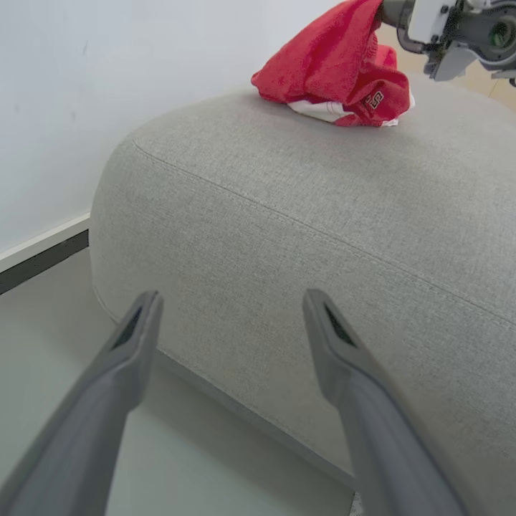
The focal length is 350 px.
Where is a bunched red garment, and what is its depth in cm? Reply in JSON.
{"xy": [338, 72], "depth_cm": 33.5}
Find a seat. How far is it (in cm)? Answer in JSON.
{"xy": [377, 258], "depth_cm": 27.4}
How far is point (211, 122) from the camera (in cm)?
36.9
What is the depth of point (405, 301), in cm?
26.4
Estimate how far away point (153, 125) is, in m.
0.377
